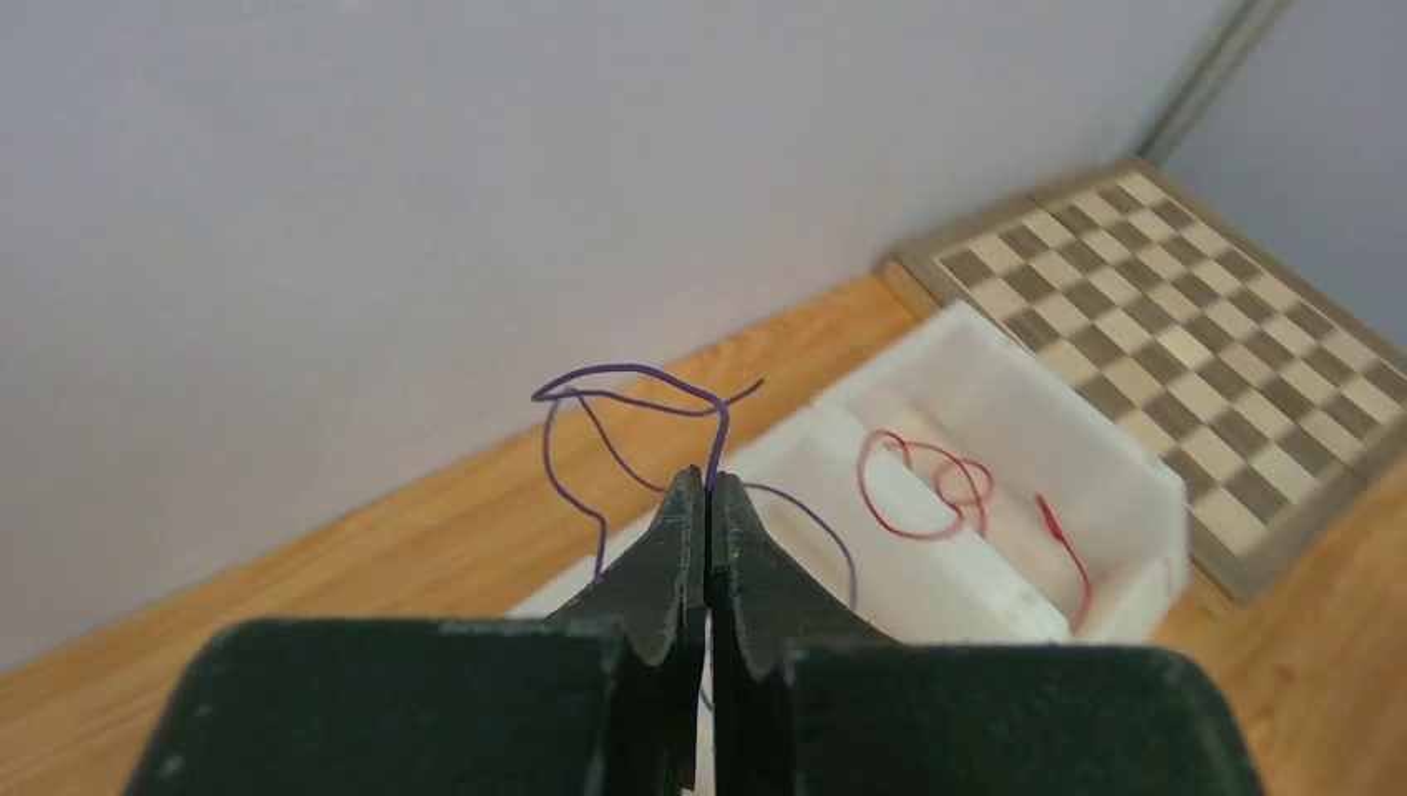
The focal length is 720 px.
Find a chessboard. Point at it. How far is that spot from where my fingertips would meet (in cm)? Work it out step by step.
Where the fingertips would meet: pixel (709, 489), depth ≈ 14.9 cm
Chessboard: pixel (1243, 377), depth ≈ 46.5 cm
Ahead = object depth − fingertip depth = 46.5 − 14.9 = 31.6 cm
Right of the fingertips ≈ 34.7 cm
Down from the fingertips ≈ -3.5 cm
Total distance = √(ahead² + right² + down²) = √(31.6² + 34.7² + (-3.5)²) = 47.1 cm
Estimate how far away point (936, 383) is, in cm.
41.7
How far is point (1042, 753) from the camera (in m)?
0.031
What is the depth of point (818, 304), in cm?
48.4
